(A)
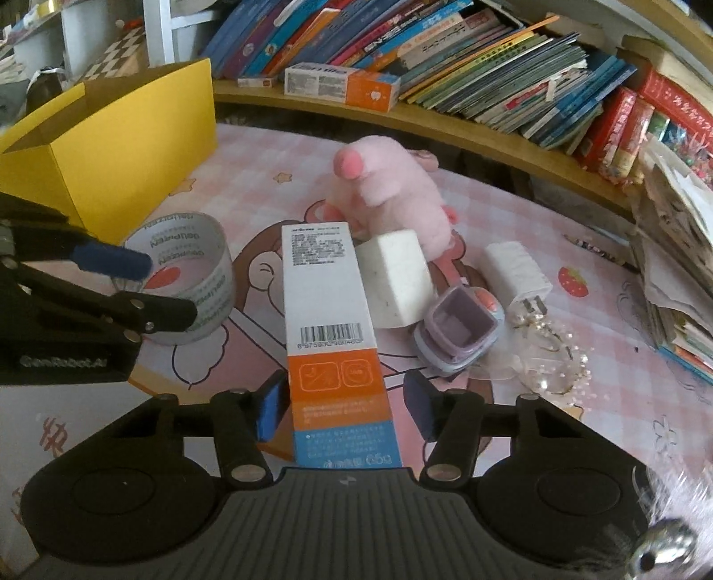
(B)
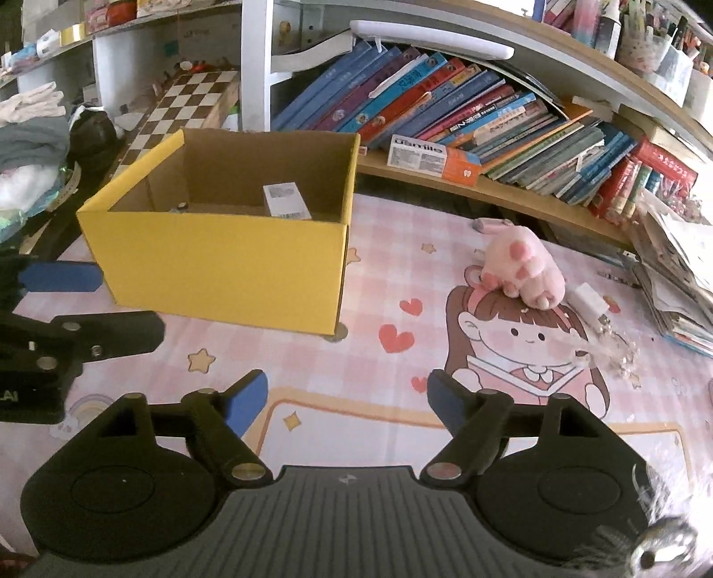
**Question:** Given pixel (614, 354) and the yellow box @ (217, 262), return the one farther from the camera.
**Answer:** pixel (614, 354)

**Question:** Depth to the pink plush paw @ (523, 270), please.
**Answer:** 32.8 cm

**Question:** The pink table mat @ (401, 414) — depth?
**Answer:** 25.6 cm

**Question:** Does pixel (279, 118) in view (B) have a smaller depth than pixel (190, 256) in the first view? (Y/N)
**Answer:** N

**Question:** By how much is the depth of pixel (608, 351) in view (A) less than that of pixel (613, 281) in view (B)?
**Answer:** 21.1 cm

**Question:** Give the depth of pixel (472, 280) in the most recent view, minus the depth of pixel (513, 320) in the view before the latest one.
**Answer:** 15.7 cm

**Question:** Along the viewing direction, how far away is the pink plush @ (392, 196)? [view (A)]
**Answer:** 22.1 cm

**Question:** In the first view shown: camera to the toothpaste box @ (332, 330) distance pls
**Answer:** 15.3 cm

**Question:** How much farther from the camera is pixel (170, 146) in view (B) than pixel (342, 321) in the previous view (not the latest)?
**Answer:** 18.9 cm

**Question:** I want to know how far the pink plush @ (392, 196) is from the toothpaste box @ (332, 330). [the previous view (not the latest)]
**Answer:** 11.5 cm

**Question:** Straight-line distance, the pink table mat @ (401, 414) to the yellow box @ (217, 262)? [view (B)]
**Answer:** 19.0 cm

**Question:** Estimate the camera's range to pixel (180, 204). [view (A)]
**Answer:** 28.9 cm

